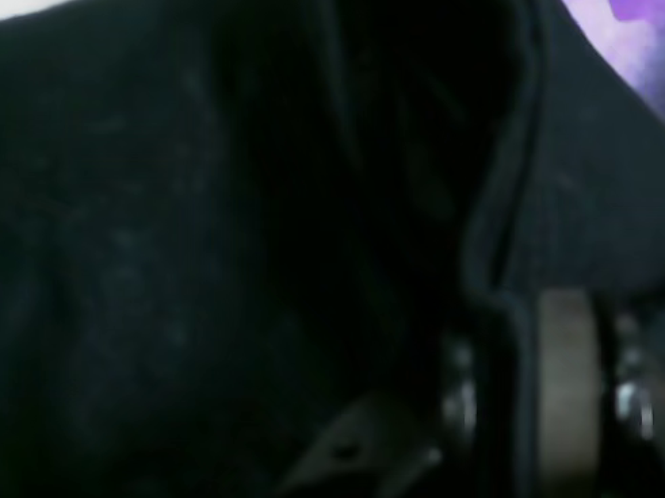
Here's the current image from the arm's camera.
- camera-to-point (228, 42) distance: 158 millimeters.
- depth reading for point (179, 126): 156 millimeters.
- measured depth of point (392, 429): 89 millimeters.
